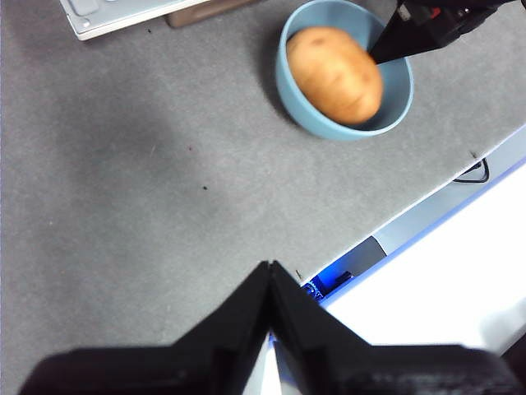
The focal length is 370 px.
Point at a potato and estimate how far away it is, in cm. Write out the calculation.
Pixel: (334, 73)
Opposite edges: (295, 34), (374, 113)
Span in pixels = √((374 - 295)² + (113 - 34)²) = 112 px
True span ≈ 9.2 cm
Depth = focal length · true span / span in pixels = 370 · 9.2 / 112 = 30.4 cm
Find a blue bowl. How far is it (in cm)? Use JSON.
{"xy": [346, 16], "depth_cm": 31.9}
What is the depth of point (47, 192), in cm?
28.9
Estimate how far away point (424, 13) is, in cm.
27.3
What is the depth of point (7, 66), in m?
0.300
